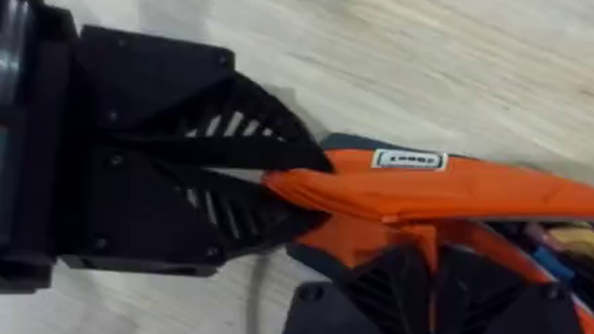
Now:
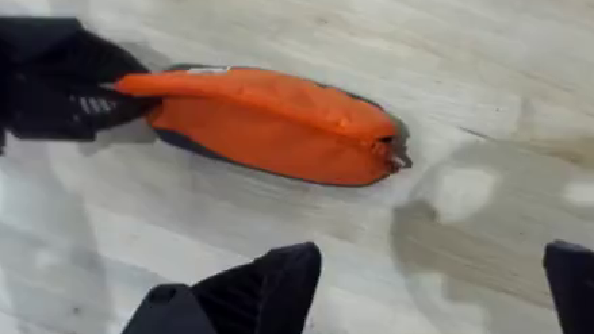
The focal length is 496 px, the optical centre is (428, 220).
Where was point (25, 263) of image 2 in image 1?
out of view
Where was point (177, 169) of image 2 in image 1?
hidden
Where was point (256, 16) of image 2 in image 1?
[483, 72]
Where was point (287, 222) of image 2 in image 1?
out of view
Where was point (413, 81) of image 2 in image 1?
out of view
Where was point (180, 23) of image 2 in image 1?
[357, 63]
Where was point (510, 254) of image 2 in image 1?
out of view
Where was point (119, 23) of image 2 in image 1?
[254, 48]
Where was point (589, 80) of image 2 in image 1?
out of view
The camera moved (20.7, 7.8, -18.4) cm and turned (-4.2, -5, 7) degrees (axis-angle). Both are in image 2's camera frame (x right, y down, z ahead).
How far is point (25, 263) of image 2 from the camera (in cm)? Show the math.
In image 1: out of view, so can't triangulate
Depth by eye ≈ 49.7 cm
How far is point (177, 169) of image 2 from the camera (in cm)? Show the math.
In image 1: hidden, so can't triangulate
Depth by eye ≈ 48.0 cm
